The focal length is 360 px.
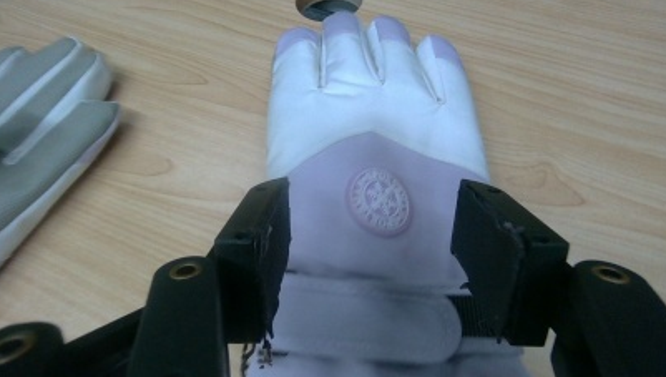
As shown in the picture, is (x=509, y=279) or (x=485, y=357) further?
(x=485, y=357)

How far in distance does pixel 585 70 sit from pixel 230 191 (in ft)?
0.742

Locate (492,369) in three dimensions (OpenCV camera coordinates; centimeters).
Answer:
(5.4, 6.2, 12.1)

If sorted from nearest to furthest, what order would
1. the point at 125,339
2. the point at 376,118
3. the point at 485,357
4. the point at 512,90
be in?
the point at 125,339
the point at 485,357
the point at 376,118
the point at 512,90

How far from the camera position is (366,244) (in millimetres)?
138

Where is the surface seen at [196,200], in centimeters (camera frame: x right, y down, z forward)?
(-7.4, 0.6, 19.7)

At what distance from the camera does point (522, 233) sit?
0.071 metres

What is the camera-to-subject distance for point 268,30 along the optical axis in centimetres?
25.7

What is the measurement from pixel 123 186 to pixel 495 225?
0.199 m

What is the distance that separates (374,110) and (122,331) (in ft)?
0.436

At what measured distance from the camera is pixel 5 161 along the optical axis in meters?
0.189

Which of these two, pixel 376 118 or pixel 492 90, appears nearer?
pixel 376 118

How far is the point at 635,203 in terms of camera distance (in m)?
0.178

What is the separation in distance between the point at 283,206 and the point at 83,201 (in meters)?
0.165

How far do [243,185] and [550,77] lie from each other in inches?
7.72

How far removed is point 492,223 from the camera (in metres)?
0.079

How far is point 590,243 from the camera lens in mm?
170

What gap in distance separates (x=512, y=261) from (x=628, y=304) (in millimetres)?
19

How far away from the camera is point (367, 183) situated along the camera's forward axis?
0.147 metres

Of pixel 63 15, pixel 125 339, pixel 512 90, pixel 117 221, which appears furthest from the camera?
pixel 63 15

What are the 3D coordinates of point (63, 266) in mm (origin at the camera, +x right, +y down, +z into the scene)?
(-137, 40, 184)

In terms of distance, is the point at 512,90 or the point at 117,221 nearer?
the point at 117,221

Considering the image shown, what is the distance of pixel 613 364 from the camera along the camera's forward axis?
49 mm
